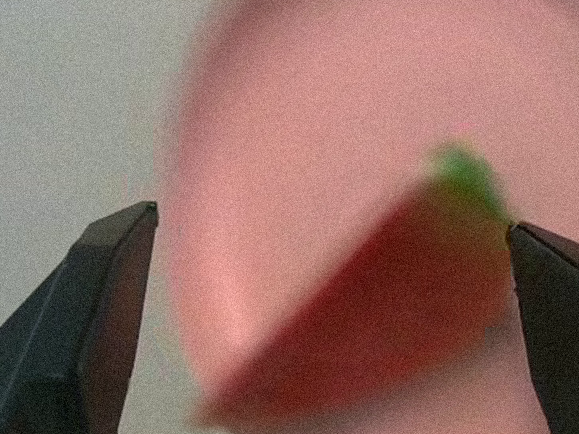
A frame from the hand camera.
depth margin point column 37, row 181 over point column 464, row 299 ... 0.186 m
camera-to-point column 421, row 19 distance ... 0.187 m
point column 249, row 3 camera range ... 0.224 m
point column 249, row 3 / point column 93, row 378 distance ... 0.170 m
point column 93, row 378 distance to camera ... 0.086 m
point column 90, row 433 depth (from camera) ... 0.085 m
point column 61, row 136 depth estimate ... 0.353 m
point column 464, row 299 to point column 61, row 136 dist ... 0.260 m
